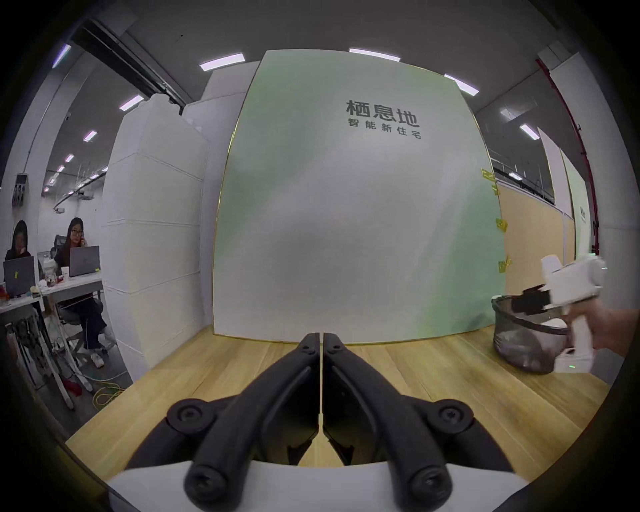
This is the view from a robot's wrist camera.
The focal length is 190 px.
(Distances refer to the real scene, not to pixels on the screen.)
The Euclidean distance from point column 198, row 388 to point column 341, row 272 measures 44 centimeters.
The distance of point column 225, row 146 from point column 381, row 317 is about 71 centimeters.
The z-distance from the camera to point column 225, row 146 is 48 centimeters.
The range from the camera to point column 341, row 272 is 51 centimeters.
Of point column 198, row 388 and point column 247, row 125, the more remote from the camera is point column 247, row 125.
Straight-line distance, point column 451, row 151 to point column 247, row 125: 72 centimeters.
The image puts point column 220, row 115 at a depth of 47 centimeters.
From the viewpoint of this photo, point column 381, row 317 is 52 centimeters away.
